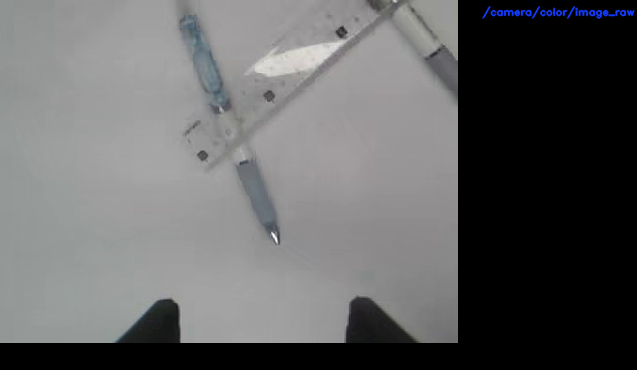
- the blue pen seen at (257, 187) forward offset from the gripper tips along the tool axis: 15.7 centimetres
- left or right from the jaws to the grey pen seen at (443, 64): right
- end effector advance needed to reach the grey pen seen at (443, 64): 16.6 centimetres
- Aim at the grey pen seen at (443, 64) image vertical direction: up
